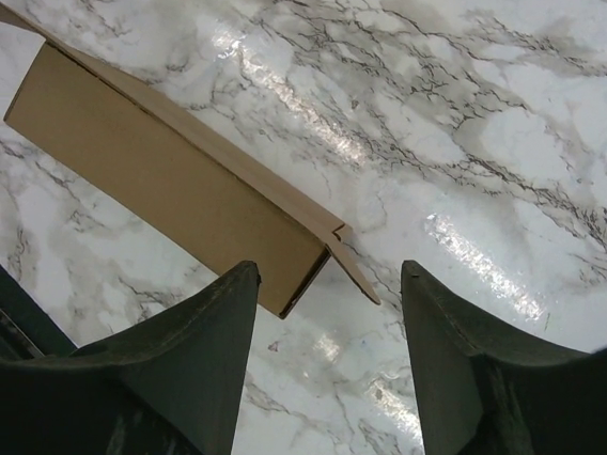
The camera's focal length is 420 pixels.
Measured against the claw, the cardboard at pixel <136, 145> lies left.
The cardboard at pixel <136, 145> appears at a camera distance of 21.0 cm.
